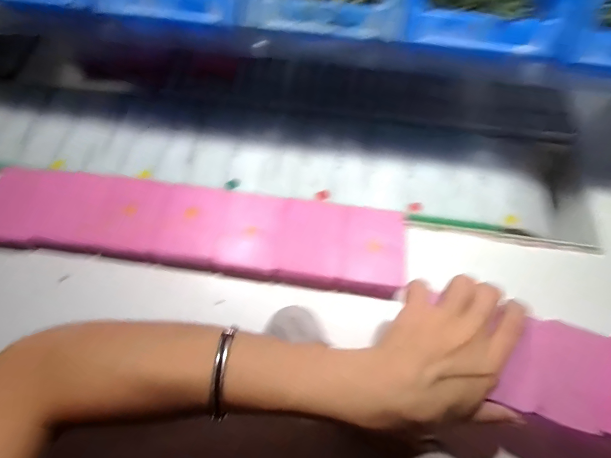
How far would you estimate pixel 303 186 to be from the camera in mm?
384

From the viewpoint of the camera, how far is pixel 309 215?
0.360m

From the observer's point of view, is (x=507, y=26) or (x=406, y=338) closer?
(x=406, y=338)

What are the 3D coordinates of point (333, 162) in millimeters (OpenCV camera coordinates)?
(30, -72, 403)

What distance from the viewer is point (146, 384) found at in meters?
0.206

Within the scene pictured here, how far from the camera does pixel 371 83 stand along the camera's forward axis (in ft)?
1.529

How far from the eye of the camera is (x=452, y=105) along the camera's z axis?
0.451m

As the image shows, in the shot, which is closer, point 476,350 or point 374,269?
point 476,350

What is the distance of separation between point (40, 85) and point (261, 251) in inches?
15.47

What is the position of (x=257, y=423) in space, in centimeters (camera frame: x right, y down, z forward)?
(-4.0, 15.9, 29.7)

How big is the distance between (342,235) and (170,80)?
29.5 centimetres

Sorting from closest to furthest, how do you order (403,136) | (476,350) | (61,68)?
(476,350), (403,136), (61,68)

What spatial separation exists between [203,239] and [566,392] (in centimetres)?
31.0

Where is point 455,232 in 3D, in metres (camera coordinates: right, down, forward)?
(0.149, 0.004, 0.377)

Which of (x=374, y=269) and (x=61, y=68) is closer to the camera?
(x=374, y=269)

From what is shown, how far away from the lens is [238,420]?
29.2 centimetres

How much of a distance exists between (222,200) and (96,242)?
0.410ft

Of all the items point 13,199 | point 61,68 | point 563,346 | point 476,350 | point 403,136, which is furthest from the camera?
point 61,68

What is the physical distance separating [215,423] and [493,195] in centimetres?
33.8

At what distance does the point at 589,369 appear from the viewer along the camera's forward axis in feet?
0.922

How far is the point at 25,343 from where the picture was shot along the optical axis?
20.4 cm

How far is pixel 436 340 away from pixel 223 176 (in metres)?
0.258

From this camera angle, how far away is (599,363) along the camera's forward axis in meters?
0.283
